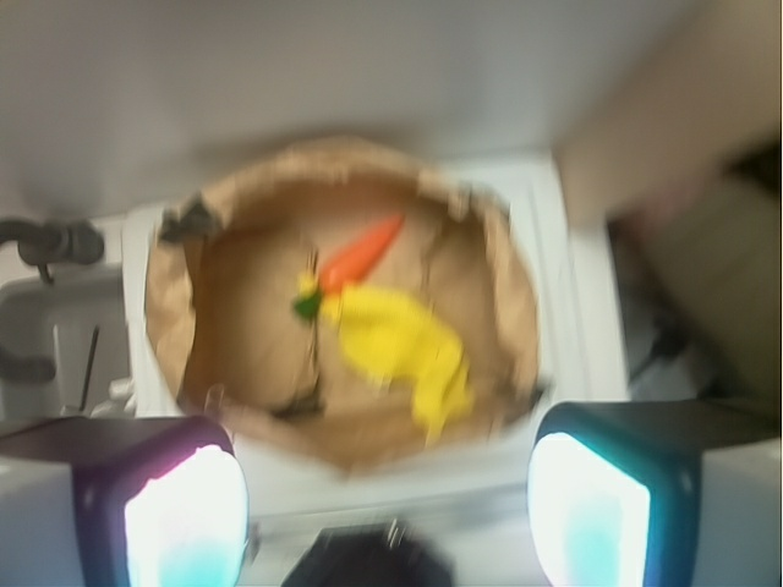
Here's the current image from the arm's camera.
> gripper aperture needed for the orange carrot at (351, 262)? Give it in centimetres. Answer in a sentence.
My estimate is 3.0 cm.
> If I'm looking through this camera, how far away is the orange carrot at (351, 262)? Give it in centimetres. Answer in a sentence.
It's 36.2 cm away.
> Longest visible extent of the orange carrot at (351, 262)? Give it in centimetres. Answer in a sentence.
I'd say 8.9 cm.
